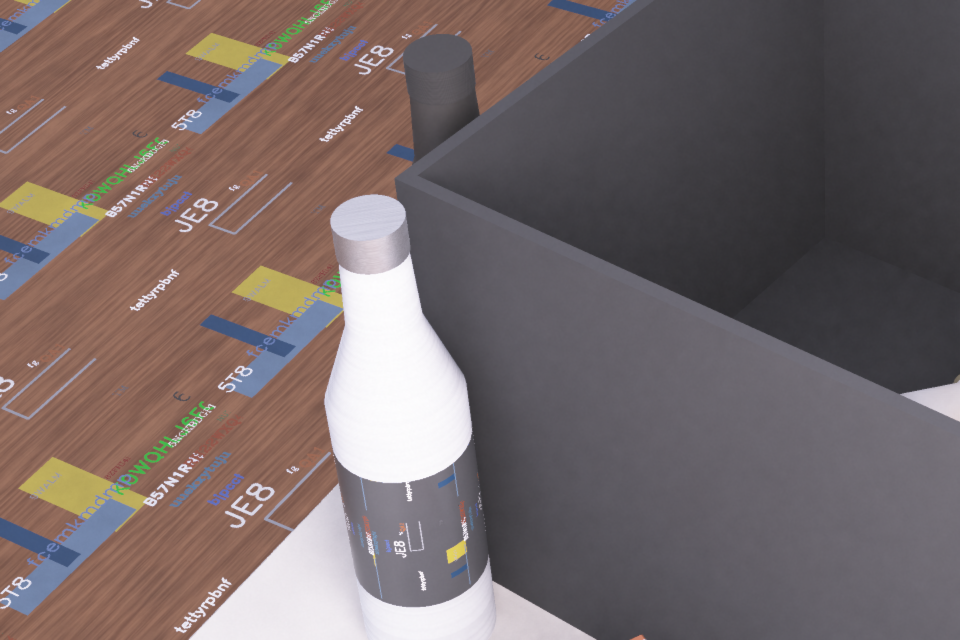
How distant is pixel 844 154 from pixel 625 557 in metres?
0.31

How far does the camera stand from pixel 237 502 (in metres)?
2.28

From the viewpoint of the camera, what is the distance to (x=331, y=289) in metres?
2.52

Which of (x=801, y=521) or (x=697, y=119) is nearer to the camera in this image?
(x=801, y=521)

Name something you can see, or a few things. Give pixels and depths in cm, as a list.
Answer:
- bottle [403, 444]: 99.8 cm

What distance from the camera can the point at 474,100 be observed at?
1057 millimetres

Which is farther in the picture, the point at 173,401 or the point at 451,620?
the point at 173,401

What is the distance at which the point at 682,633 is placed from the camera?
103.7 cm

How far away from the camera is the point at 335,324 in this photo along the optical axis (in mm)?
2471

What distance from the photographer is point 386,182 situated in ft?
8.70

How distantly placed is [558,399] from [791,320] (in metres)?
0.27

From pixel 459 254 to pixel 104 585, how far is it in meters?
1.29

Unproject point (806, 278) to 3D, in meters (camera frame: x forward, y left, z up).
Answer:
(1.264, -0.170, 0.022)

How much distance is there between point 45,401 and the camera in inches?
95.35

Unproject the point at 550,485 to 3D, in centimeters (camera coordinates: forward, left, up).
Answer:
(104.4, -3.0, -7.1)

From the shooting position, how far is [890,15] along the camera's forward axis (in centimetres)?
117.1

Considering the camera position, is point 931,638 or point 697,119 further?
point 697,119

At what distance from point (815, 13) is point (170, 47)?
179.8 cm
